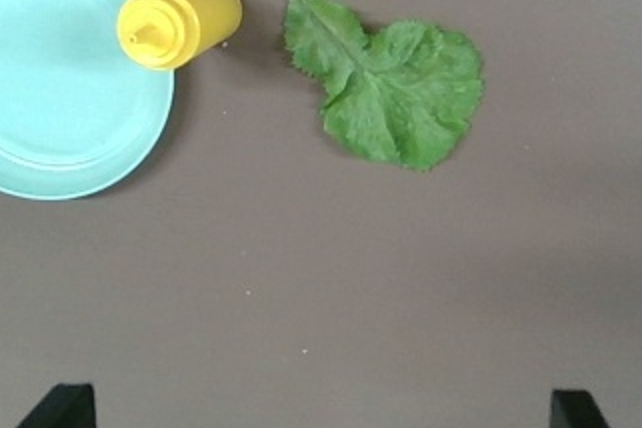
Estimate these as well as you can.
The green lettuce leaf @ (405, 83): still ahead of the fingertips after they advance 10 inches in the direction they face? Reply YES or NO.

YES.

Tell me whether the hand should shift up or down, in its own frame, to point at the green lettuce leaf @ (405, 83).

Up.

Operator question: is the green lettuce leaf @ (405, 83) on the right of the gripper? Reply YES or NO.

YES.

